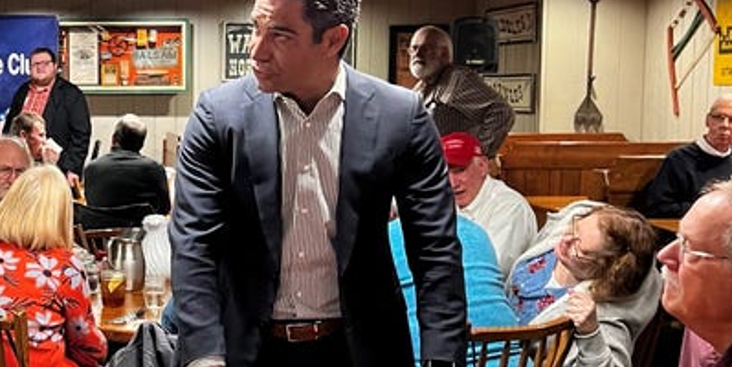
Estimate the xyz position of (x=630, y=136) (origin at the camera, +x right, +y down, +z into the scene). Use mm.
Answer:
(2031, -359, 9912)

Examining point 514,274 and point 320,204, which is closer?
point 320,204

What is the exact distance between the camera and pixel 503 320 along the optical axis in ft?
11.0

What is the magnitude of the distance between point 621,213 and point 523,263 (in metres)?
0.58

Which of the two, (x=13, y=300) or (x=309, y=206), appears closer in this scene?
(x=309, y=206)

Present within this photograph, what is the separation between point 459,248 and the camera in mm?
2461

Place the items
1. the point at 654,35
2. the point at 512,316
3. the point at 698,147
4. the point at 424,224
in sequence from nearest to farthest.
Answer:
the point at 424,224 < the point at 512,316 < the point at 698,147 < the point at 654,35

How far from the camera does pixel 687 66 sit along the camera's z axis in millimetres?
9049

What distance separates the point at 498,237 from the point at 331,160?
196 cm

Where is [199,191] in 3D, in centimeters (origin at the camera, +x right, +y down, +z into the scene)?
(-31, 2, 237)

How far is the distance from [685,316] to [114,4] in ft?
30.9

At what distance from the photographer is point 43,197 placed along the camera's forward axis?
3605 millimetres

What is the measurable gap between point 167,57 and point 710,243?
9.33m

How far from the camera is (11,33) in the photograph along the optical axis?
35.1 ft

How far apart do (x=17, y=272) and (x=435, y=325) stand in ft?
5.29

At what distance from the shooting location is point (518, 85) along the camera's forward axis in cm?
1011

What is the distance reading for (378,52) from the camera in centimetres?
1099

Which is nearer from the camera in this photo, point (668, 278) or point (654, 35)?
point (668, 278)

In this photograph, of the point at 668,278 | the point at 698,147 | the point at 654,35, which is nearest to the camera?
the point at 668,278

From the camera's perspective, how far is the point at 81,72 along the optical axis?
427 inches

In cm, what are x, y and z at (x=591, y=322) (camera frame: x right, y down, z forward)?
(57, 35, 323)

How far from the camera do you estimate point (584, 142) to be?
842cm

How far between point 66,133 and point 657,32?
4.37 m
